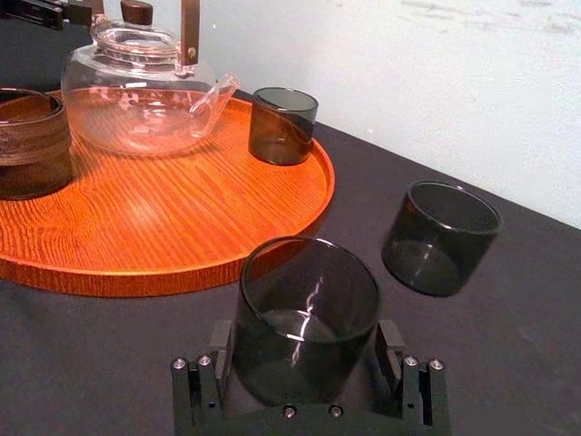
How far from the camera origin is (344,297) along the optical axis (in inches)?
7.43

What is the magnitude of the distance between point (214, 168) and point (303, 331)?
0.656 ft

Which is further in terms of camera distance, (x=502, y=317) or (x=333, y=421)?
(x=502, y=317)

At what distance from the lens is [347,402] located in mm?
181

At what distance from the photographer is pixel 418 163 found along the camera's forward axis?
1.492 feet

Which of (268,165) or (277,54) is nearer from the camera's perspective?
(268,165)

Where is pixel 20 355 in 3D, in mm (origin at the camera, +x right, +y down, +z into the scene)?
(-132, 64, 172)

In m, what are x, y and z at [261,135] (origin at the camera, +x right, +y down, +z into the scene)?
(-0.030, -0.087, 0.353)

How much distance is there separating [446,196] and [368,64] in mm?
243

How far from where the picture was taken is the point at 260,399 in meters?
0.172

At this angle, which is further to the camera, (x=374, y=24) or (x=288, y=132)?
(x=374, y=24)

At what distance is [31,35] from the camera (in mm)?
617

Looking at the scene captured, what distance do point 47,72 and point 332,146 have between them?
1.329 ft

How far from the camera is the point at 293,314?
201 mm

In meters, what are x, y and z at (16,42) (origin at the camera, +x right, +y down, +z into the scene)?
(-0.445, -0.293, 0.573)

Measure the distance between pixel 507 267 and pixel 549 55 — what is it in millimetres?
212

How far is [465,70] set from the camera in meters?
0.384

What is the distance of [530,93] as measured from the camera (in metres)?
0.359

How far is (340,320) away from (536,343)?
14.4cm

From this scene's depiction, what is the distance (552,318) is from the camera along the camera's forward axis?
0.256 m

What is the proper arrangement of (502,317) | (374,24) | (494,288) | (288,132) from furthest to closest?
(374,24), (288,132), (494,288), (502,317)

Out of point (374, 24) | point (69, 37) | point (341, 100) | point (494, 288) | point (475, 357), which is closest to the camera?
point (475, 357)

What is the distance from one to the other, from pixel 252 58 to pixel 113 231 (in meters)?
0.394
